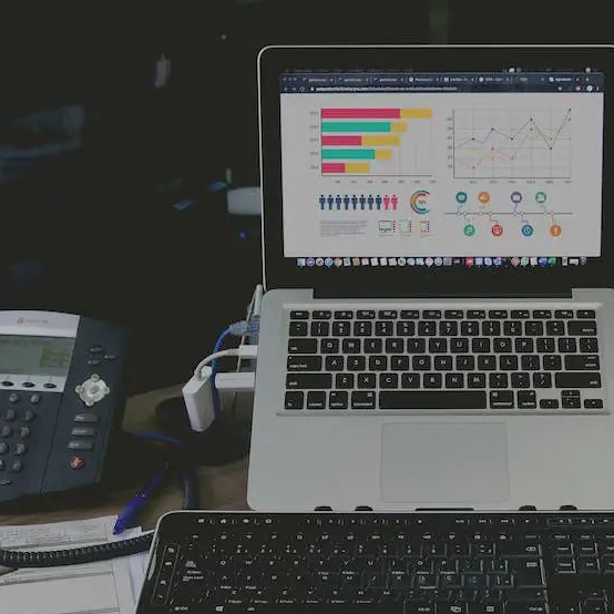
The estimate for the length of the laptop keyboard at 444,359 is 1 foot.
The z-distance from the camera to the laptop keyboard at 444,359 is 5 feet.
